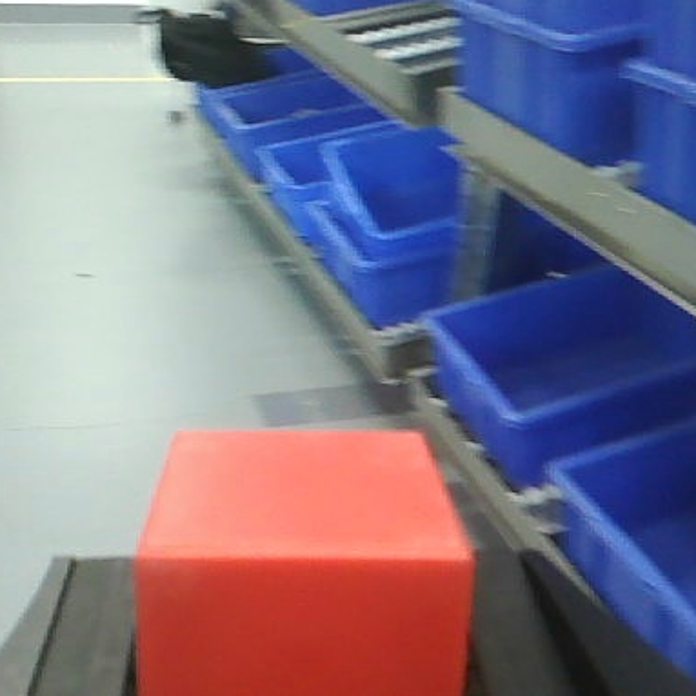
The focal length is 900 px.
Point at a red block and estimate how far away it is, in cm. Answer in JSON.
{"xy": [304, 556], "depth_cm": 8.7}
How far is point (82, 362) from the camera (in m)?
2.181
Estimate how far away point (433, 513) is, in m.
0.095
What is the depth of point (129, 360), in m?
2.206
